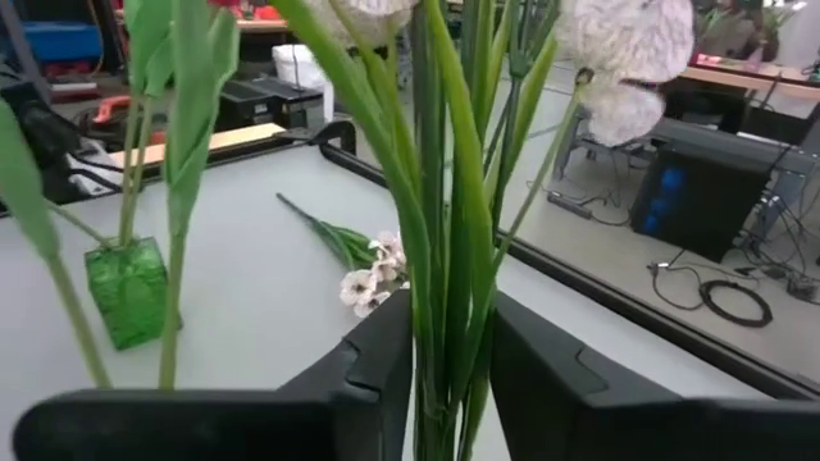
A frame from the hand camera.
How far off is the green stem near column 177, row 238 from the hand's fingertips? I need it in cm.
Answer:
12.8 cm
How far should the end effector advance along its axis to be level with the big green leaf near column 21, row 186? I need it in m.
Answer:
0.048 m
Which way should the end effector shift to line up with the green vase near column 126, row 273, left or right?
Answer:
left
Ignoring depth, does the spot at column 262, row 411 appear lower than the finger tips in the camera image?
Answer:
yes
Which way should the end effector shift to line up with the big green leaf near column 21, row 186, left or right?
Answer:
left
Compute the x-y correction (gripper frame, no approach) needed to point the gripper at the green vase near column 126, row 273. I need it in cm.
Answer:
left: 23.2 cm; down: 8.5 cm
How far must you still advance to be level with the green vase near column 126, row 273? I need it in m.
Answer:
0.188 m
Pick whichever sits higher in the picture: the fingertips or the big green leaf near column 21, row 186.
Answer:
the big green leaf near column 21, row 186
